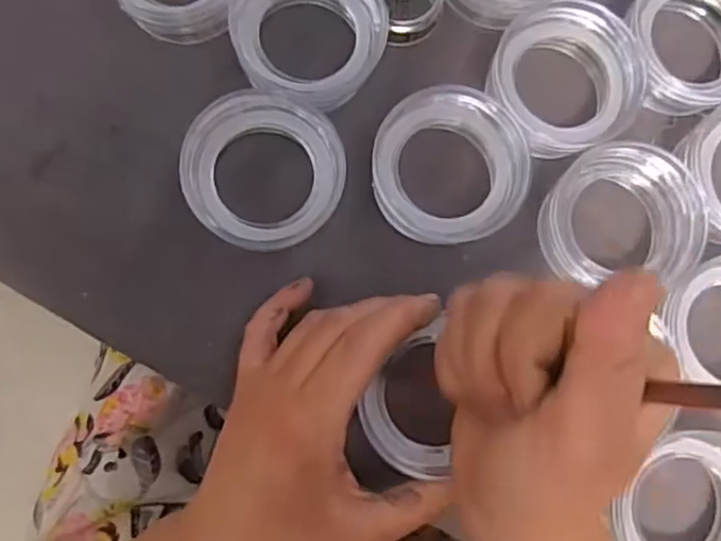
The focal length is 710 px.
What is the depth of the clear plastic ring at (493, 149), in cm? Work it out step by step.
Edges: (371, 165), (531, 165)
True span ~ 7.3 cm
Span in the image = 531 - 371 = 160 px
Distance from the camera = focal length * true span / span in the image = 710 * 7.3 / 160 = 32.4 cm
